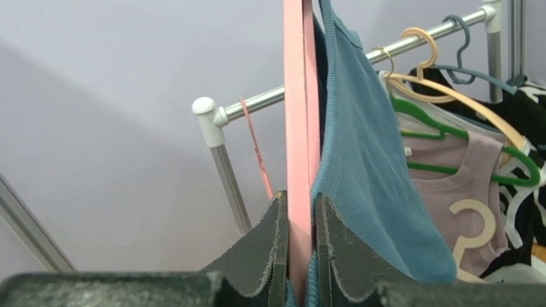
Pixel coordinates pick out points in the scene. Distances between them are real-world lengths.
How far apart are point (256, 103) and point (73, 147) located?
0.403 meters

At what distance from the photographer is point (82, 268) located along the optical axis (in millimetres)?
826

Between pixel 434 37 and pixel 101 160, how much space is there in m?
0.628

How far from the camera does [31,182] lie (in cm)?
73.4

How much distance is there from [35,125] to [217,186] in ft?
1.151

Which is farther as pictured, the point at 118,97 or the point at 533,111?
the point at 118,97

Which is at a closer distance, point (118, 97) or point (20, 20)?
point (20, 20)

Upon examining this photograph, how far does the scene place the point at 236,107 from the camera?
52.6 cm

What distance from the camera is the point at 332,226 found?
4.19 inches

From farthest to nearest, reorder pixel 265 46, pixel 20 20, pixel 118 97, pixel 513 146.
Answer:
pixel 265 46 → pixel 118 97 → pixel 20 20 → pixel 513 146

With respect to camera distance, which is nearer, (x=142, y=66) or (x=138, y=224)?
(x=142, y=66)

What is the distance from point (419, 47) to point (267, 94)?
268mm

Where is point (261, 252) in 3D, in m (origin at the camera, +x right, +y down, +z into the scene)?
(-0.003, 0.022, 0.088)

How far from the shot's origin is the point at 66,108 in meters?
0.711

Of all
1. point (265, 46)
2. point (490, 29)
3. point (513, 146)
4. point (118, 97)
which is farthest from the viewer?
point (265, 46)

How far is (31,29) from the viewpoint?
656mm

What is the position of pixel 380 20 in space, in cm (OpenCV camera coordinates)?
(23.7, -29.3, 83.5)

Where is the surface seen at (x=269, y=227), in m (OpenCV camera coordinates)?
(-0.001, 0.020, 0.106)

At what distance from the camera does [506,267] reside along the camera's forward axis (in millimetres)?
677

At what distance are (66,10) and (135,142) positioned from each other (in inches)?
9.86

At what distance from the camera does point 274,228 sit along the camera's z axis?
4.11 inches

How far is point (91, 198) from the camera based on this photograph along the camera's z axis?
78.1 centimetres

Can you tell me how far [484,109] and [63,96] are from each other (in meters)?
0.690
